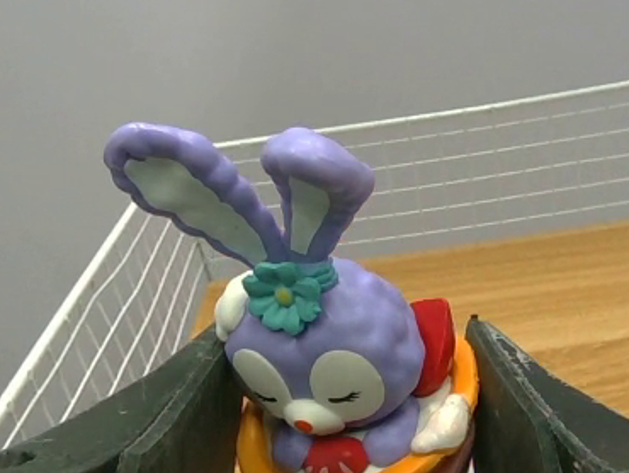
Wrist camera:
**Question:** Need depth of the shelf at (621, 286) from the camera. In mm, please. A rough figure will do.
**Answer:** About 272 mm from the camera.

**Question:** How far is point (447, 121) from the shelf at (621, 286)? In mm, please. A rough figure will do.
**Answer:** Somewhere around 106 mm.

**Question:** Using depth, how far is point (526, 262) from point (483, 111)? In mm, please. A rough figure will do.
**Answer:** I'd say 72 mm.

**Question:** Could you work out the distance between point (7, 104) and point (62, 2)? In mm, please. A rough figure will do.
**Answer:** approx 82 mm

**Question:** Where along the depth axis is point (447, 121), counting from the camera? In mm, please. A rough figure will do.
**Answer:** Around 308 mm.

